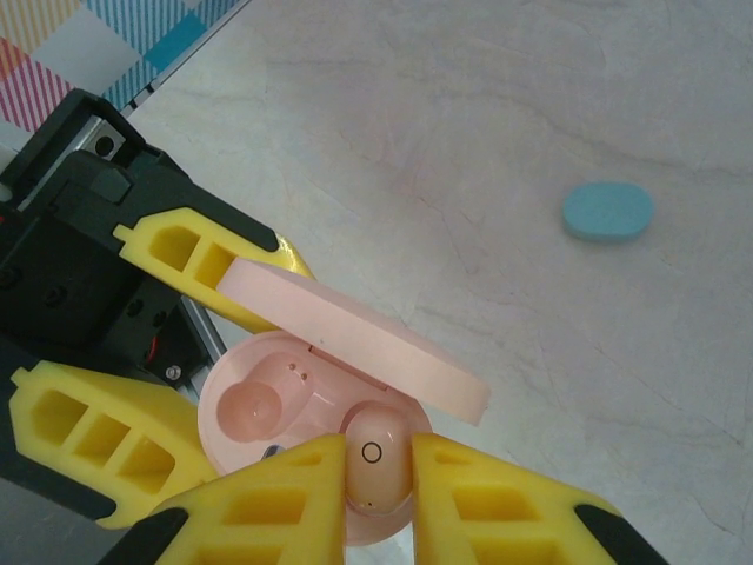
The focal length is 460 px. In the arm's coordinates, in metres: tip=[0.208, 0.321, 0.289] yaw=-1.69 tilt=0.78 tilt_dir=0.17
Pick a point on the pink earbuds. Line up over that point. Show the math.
Pink earbuds: pixel (377, 453)
Spot straight below the gripper: (378, 458)
Gap right in the image ≈ 0.000 m
Gap up in the image ≈ 0.001 m
Image right, in the arm's axes = (cos(yaw), sin(yaw)) = (cos(-1.69), sin(-1.69)) = (-0.119, -0.993)
Image up, in the arm's axes = (-sin(yaw), cos(yaw)) = (0.993, -0.119)
Move = gap right × image right + gap up × image up = 0.000 × (-0.119, -0.993) + 0.001 × (0.993, -0.119) = (0.001, 0.000) m
Goal = tip + move = (0.208, 0.321) + (0.001, 0.000) = (0.209, 0.321) m
Length of the move = √(0.001² + 0.000²) = 0.001 m
Lined up already (within 0.02 m)? 0.001 < 0.02, so yes
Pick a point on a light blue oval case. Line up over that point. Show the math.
Light blue oval case: pixel (607, 212)
Spot straight below the gripper: (378, 458)
Gap right in the image ≈ 0.104 m
Gap up in the image ≈ 0.149 m
Image right, in the arm's axes = (cos(yaw), sin(yaw)) = (cos(-1.69), sin(-1.69)) = (-0.119, -0.993)
Image up, in the arm's axes = (-sin(yaw), cos(yaw)) = (0.993, -0.119)
Move = gap right × image right + gap up × image up = 0.104 × (-0.119, -0.993) + 0.149 × (0.993, -0.119) = (0.136, -0.121) m
Goal = tip + move = (0.208, 0.321) + (0.136, -0.121) = (0.344, 0.200) m
Length of the move = √(0.136² + (-0.121)²) = 0.182 m
Lined up already (within 0.02 m)? 0.182 ≥ 0.02, so no
